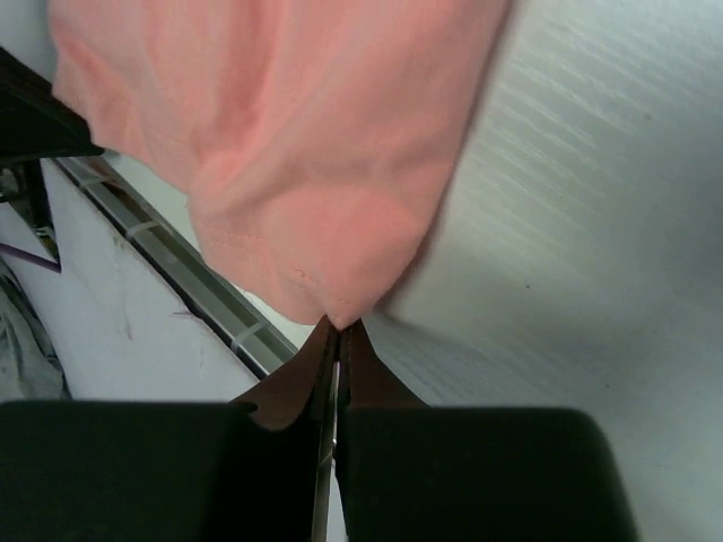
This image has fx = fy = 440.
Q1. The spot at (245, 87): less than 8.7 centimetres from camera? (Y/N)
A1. N.

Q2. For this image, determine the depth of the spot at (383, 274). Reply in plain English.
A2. Around 12.4 centimetres.

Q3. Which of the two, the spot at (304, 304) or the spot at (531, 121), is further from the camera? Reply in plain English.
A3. The spot at (304, 304) sits farther back.

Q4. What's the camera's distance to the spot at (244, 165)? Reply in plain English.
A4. The camera is 13.7 centimetres from the spot at (244, 165).

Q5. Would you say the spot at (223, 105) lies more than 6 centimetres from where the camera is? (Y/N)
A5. Y.

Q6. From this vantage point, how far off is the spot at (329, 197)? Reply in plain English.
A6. It's roughly 12.3 centimetres from the lens.

